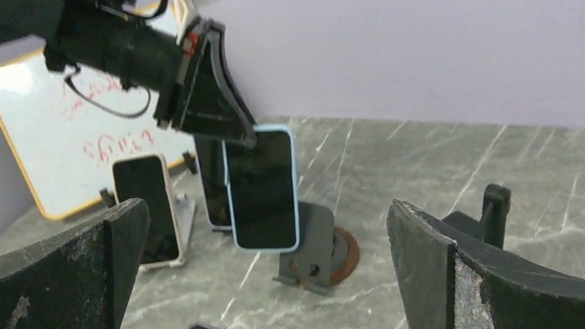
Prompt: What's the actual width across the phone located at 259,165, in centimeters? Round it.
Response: ~7 cm

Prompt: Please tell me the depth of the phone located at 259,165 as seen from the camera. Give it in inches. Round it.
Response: ~17 in

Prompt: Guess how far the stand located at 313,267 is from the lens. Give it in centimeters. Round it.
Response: ~48 cm

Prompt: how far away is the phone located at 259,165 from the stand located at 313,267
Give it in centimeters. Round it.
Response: ~14 cm

